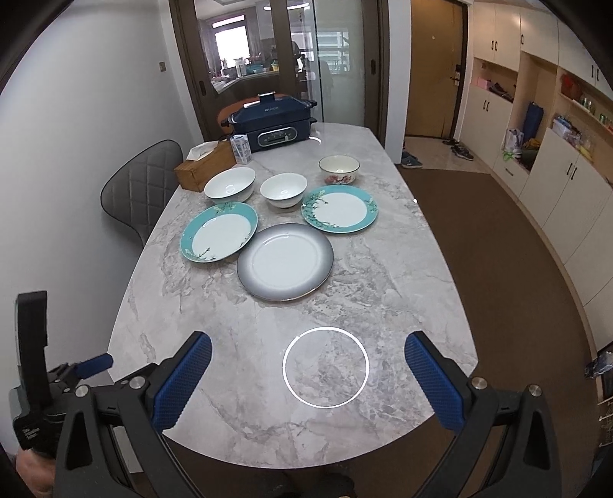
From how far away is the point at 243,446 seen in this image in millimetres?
284

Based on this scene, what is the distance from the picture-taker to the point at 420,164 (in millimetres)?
2091

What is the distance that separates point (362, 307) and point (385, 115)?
194.5cm

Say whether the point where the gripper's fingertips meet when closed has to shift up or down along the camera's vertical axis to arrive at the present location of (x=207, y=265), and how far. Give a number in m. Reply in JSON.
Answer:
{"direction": "up", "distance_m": 0.038}

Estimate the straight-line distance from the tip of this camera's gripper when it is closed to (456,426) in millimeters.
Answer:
92

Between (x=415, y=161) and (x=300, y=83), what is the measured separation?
138.5cm

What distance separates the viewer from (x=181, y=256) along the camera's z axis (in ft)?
1.781

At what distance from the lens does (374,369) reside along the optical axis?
34.8cm

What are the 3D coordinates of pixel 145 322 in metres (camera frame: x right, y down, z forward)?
(-0.369, 0.129, 0.433)

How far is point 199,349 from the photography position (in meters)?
0.102

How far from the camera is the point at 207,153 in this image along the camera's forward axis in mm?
714

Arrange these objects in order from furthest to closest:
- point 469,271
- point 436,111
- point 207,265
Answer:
point 436,111 > point 469,271 > point 207,265

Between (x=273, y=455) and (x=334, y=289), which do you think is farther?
(x=334, y=289)

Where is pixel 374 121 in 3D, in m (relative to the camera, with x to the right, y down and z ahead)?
(0.608, -1.313, 1.775)

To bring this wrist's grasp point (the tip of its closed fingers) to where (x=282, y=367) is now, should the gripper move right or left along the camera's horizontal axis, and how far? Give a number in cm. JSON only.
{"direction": "left", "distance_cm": 4.2}

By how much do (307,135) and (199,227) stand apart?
0.590 m

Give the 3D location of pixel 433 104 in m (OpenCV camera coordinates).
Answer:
(1.675, -2.156, 2.243)

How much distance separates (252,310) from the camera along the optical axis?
1.431 feet

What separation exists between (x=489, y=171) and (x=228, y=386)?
3.213 m

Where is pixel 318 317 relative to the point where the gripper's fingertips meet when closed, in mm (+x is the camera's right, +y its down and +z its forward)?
(20, 56, 286)

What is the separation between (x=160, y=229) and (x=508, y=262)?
82.77 inches

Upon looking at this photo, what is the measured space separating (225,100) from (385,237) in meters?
1.903

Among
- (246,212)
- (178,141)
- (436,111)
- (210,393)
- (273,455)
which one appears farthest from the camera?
(436,111)

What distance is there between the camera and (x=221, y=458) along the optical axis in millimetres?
268

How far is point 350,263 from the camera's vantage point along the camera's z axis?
48.2cm

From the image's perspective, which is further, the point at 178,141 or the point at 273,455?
the point at 178,141

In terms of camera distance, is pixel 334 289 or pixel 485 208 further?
pixel 485 208
